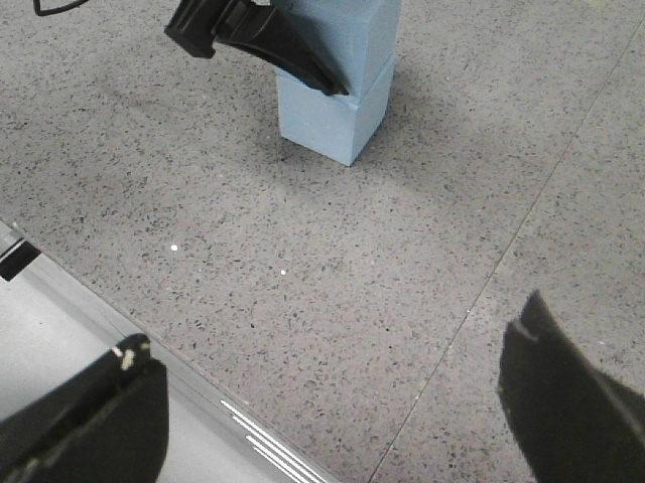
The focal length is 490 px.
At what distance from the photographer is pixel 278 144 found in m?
0.371

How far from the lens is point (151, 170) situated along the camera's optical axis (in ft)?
1.169

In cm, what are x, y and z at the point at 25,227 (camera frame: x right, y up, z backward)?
(-19.3, 0.1, -33.0)

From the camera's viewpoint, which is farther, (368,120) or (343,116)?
(368,120)

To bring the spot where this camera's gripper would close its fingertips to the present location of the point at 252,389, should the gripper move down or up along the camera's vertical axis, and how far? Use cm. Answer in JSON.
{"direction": "down", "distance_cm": 5.8}

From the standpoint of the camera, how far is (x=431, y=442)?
267 millimetres

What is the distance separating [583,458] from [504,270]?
0.251 m

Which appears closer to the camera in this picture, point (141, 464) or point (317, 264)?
point (141, 464)

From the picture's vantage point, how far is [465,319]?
11.96 inches

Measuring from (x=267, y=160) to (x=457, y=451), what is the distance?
0.224m

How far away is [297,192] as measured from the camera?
1.145 feet

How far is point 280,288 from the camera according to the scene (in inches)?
12.26

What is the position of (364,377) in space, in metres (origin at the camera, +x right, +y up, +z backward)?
(0.026, -0.084, -0.284)

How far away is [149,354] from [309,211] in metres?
0.238

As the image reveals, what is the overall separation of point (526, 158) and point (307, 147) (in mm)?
162

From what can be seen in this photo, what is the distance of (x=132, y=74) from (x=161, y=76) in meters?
0.024

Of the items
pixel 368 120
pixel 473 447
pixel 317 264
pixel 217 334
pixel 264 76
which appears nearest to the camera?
pixel 473 447

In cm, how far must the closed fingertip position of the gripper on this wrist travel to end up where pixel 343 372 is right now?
17.6

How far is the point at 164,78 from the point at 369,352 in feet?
0.893

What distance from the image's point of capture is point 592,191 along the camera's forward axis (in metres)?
0.354

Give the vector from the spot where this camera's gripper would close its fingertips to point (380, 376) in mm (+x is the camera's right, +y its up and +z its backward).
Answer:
(32, -52, -168)

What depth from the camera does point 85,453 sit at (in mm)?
82

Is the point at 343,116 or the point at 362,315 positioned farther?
the point at 343,116

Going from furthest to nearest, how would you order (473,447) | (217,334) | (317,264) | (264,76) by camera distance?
(264,76), (317,264), (217,334), (473,447)

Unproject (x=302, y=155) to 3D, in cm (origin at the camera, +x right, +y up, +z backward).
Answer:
(-1.2, 5.5, -36.6)

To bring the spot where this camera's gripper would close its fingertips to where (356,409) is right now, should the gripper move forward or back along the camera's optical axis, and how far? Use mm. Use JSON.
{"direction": "forward", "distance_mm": 158}

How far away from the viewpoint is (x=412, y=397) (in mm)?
279
